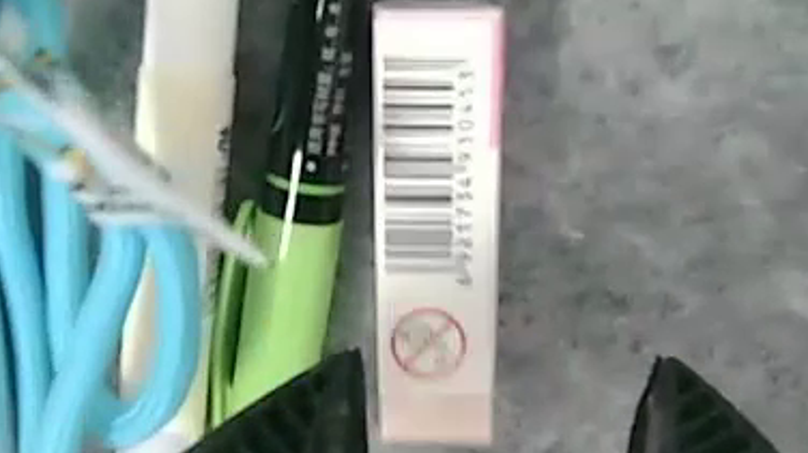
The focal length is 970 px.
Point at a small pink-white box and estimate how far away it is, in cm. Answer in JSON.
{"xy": [435, 224], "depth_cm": 12.6}
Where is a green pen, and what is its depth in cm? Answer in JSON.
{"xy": [306, 149], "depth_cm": 12.5}
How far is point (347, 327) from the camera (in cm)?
14.4
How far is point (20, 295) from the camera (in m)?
0.13
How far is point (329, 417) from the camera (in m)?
0.12
